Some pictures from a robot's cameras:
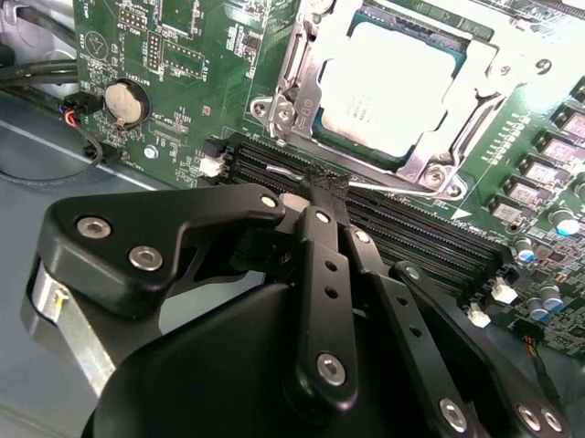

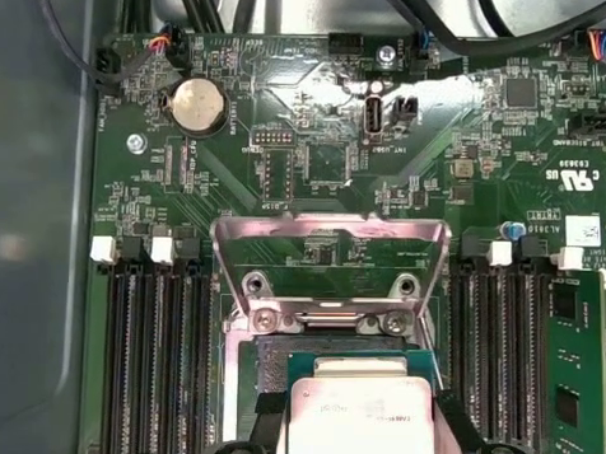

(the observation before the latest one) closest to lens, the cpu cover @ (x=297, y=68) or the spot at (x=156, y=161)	The cpu cover @ (x=297, y=68)
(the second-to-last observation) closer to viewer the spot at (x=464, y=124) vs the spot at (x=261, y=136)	The spot at (x=464, y=124)
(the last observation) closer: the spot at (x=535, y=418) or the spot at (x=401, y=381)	The spot at (x=401, y=381)
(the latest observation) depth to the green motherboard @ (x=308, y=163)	190 mm
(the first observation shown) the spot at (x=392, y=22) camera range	126 mm
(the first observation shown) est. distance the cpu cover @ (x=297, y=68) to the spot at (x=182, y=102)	62 mm
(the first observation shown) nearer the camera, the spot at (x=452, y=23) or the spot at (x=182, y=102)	The spot at (x=452, y=23)
